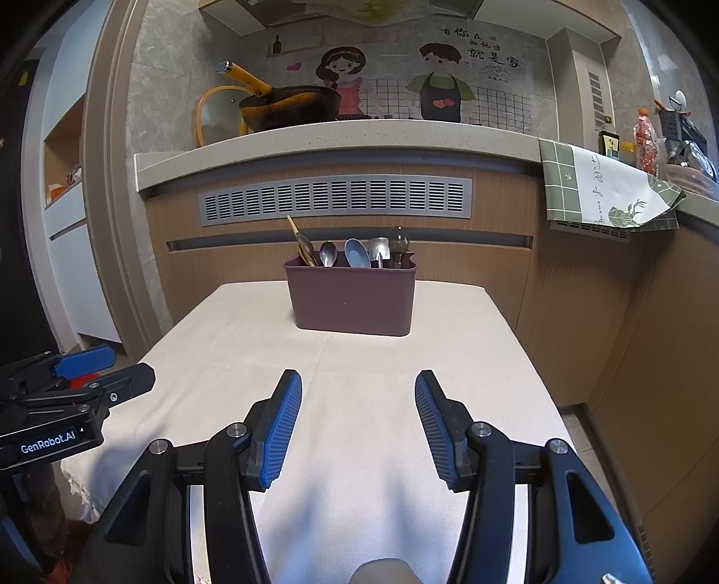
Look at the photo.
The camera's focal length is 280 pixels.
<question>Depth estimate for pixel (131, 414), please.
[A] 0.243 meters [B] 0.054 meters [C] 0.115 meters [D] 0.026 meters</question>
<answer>A</answer>
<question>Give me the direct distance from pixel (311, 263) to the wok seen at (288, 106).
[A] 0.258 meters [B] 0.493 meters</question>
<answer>B</answer>
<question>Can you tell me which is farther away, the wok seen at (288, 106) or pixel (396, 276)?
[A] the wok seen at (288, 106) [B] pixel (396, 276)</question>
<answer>A</answer>
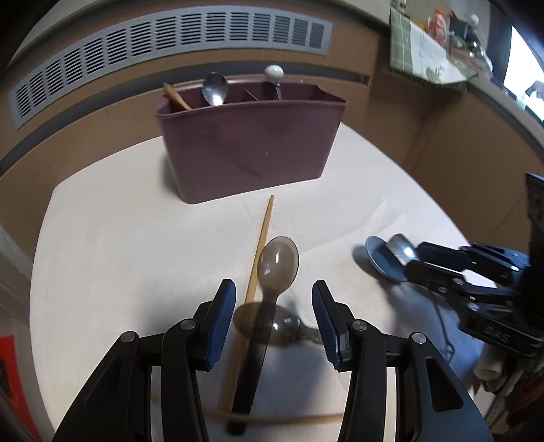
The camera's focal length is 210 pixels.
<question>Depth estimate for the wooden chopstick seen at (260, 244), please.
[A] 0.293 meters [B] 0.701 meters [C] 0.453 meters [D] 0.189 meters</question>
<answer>D</answer>
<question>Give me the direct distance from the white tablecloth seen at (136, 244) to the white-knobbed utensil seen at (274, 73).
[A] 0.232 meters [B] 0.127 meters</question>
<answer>A</answer>
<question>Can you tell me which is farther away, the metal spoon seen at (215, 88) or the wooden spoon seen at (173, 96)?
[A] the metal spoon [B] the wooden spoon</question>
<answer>A</answer>
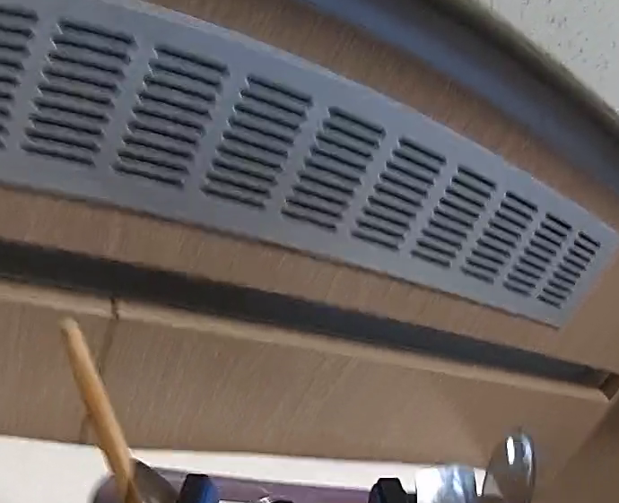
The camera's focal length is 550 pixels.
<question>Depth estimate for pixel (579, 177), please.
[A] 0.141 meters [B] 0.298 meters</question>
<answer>B</answer>
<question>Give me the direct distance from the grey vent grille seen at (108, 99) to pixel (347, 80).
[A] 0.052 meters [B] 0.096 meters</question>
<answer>B</answer>
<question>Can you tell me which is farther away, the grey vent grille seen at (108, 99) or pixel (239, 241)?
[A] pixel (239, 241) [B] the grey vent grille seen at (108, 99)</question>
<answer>A</answer>
